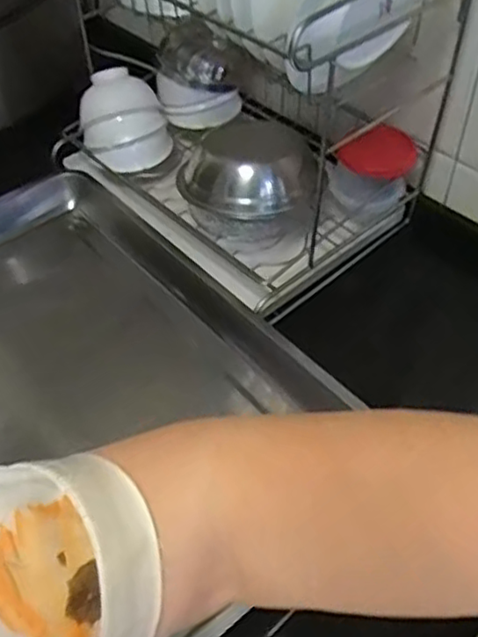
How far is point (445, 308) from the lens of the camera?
0.871 metres

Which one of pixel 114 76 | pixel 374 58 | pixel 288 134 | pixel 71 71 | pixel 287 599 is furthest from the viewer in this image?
pixel 71 71

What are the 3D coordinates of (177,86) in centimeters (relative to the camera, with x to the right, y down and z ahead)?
(-8.4, -32.0, 91.5)

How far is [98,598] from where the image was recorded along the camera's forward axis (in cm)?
20.6

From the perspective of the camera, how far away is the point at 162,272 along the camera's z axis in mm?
923

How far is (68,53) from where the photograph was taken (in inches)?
40.92

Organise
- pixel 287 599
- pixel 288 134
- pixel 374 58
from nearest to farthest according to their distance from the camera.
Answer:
pixel 287 599, pixel 374 58, pixel 288 134

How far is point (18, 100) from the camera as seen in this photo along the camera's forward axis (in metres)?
1.068

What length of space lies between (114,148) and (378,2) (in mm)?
389

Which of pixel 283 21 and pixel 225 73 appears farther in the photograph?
pixel 225 73

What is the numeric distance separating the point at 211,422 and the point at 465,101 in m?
0.602

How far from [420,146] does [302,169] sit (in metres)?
0.137

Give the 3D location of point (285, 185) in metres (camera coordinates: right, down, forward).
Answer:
(0.053, -0.154, 0.775)

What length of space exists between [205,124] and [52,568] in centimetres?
81.2

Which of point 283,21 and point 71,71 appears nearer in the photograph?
point 283,21

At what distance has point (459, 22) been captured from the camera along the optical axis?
0.667 metres

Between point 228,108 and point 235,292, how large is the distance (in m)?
0.321

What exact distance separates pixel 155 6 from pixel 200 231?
0.248 metres

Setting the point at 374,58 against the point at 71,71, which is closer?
the point at 374,58

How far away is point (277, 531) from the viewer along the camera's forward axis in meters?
0.232

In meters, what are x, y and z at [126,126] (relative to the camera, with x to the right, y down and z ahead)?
(-0.143, -0.243, 0.839)

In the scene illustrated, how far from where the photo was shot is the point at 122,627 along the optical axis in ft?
0.692

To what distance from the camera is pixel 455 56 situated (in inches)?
27.32
